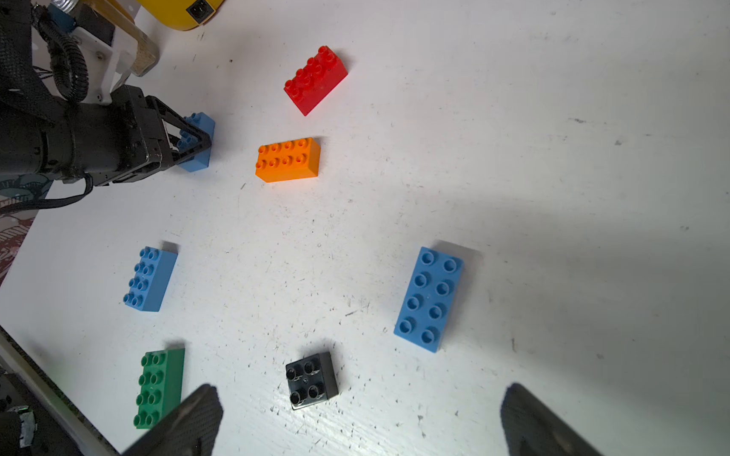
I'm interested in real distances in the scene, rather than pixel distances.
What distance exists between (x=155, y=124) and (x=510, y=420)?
0.338 meters

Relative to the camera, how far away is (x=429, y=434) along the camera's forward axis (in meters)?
0.196

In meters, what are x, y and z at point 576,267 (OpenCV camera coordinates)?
(0.142, 0.025, 0.195)

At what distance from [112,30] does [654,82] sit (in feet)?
1.517

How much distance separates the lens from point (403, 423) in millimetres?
204

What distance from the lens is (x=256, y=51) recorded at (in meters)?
0.384

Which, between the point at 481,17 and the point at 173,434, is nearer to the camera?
the point at 173,434

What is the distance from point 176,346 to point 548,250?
355mm

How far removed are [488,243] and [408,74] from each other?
175 mm

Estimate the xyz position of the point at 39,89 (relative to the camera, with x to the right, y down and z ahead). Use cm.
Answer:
(-23.4, -9.2, 20.3)

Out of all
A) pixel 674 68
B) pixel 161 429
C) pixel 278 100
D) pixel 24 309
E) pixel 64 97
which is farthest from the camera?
pixel 24 309

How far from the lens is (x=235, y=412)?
251 mm

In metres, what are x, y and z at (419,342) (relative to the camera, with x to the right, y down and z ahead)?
(0.037, 0.073, 0.196)

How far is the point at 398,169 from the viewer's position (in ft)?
0.858

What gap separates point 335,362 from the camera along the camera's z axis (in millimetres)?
232

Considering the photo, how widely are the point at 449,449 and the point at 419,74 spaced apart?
293 mm

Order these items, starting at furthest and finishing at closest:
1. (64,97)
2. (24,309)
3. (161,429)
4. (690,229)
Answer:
(24,309) > (64,97) > (690,229) > (161,429)

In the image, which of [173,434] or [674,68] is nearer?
[173,434]

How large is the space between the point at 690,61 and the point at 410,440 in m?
0.315

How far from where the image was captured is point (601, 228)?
196 millimetres

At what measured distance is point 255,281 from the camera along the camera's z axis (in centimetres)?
28.3

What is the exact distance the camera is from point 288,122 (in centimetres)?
32.7
